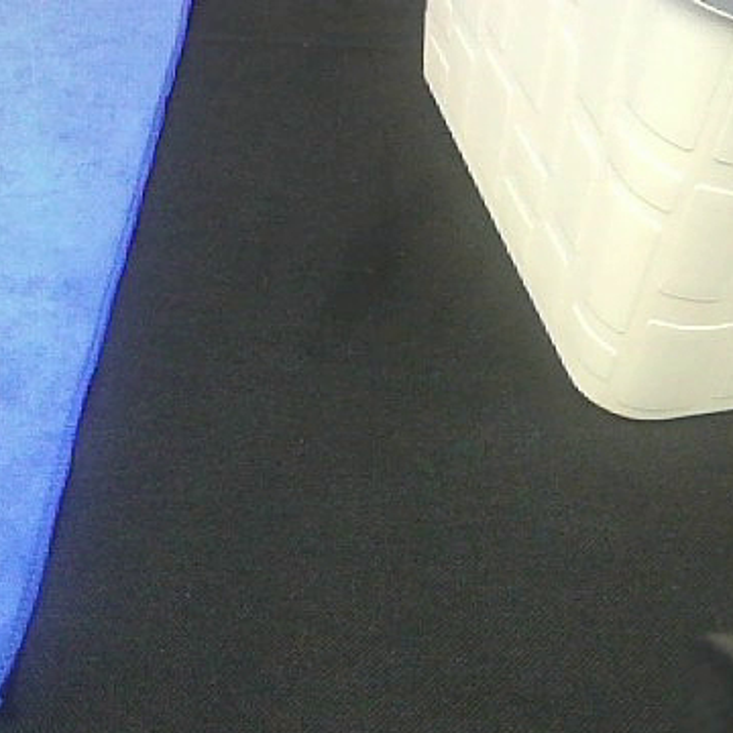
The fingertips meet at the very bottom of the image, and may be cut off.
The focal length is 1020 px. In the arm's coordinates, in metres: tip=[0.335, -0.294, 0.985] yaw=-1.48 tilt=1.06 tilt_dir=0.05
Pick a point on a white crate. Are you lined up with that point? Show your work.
White crate: at (717, 192)
Where the gripper would land if it went straight down: below the picture
Gap right in the picture ~ 0.143 m
Gap up in the picture ~ 0.222 m
Picture right, in the arm's axes = (cos(yaw), sin(yaw)) = (cos(-1.48), sin(-1.48)) = (0.091, -0.996)
Picture up, in the arm's axes = (-sin(yaw), cos(yaw)) = (0.996, 0.091)
Move = gap right * picture right + gap up * picture up = 0.143 * (0.091, -0.996) + 0.222 * (0.996, 0.091) = (0.234, -0.122) m
Target = tip + move = (0.335, -0.294) + (0.234, -0.122) = (0.569, -0.416) m
Length of the move = sqrt(0.234**2 + (-0.122)**2) = 0.264 m
Lined up (within 0.02 m)? 0.264 >= 0.02, so no
